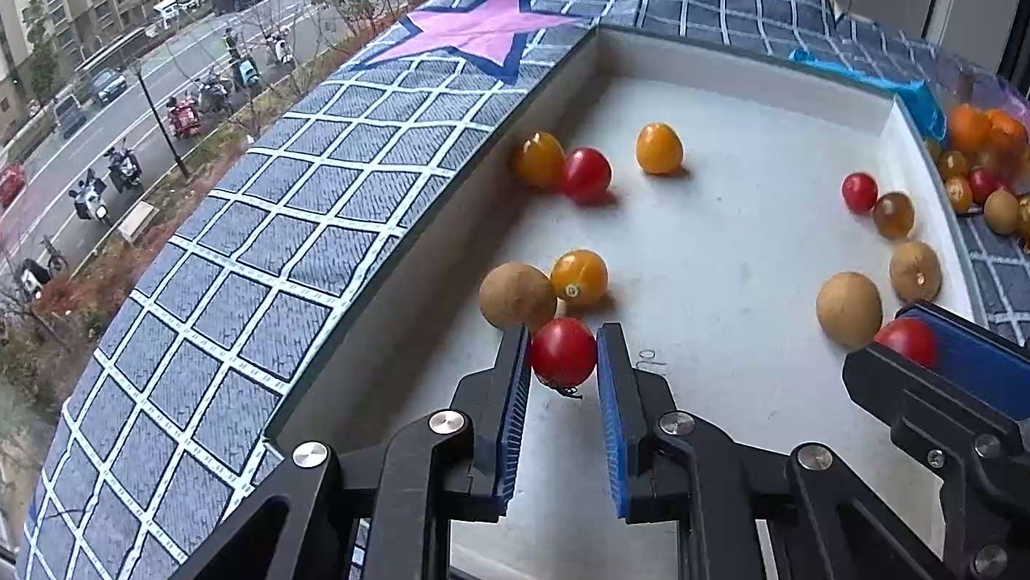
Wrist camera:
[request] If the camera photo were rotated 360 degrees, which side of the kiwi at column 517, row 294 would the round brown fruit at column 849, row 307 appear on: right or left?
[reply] Right.
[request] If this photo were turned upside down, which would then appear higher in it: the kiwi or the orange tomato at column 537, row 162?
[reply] The kiwi.
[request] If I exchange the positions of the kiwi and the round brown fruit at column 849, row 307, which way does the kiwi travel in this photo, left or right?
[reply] Right.
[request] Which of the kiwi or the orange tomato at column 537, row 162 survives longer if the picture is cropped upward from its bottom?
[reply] The orange tomato.
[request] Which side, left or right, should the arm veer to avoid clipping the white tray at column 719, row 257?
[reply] Left.
